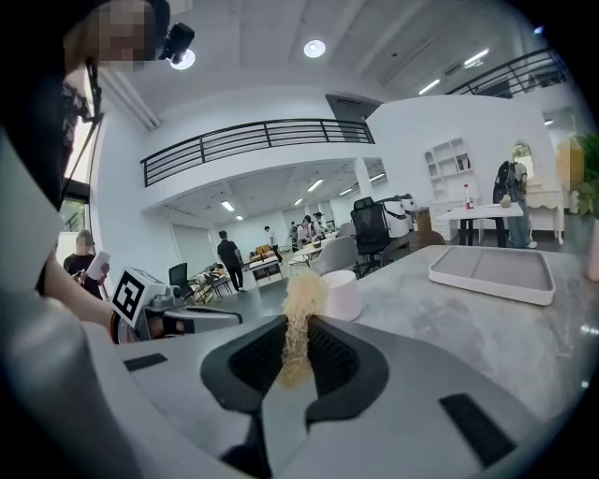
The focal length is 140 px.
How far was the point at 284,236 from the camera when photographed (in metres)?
5.75

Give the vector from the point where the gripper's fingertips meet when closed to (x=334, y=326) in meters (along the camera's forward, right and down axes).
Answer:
(-0.025, 0.030, 0.000)

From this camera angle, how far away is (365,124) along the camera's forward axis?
10.843 feet

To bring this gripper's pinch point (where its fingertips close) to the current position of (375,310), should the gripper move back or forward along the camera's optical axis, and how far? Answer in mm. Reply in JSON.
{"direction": "forward", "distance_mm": 169}

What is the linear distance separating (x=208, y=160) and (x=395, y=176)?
4.39 metres

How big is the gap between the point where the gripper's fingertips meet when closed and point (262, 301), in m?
2.24

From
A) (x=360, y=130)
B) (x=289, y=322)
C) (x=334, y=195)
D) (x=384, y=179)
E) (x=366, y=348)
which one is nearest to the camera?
(x=366, y=348)

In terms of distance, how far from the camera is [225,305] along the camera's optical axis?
2.35 metres

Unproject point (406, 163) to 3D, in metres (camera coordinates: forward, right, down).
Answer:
(2.551, 2.495, -1.872)

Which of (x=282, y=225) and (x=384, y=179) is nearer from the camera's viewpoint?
(x=384, y=179)

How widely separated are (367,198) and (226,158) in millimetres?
2703

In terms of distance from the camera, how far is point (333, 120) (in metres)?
3.07

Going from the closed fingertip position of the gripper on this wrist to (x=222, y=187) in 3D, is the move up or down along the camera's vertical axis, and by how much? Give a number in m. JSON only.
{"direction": "up", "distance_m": 1.420}

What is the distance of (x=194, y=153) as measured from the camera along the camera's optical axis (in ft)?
7.57

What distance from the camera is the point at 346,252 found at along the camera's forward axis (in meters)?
1.13

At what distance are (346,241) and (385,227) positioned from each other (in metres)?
1.35

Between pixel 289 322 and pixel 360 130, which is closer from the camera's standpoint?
pixel 289 322

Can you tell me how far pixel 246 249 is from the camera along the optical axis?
215.20 inches

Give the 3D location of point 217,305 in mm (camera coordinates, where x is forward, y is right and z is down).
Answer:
(2434, -1595, 1209)

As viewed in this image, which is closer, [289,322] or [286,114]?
[289,322]

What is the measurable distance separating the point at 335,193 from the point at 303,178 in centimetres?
193.0

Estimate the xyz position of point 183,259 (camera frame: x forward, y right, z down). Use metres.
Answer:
(3.274, -3.172, 0.433)

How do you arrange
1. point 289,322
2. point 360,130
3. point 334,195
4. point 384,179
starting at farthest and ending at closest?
1. point 334,195
2. point 384,179
3. point 360,130
4. point 289,322

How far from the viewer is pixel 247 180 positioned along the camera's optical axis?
10.549 ft

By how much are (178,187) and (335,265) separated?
10.199 ft

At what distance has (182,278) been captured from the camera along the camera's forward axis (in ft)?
6.13

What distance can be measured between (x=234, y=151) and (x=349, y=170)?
3477mm
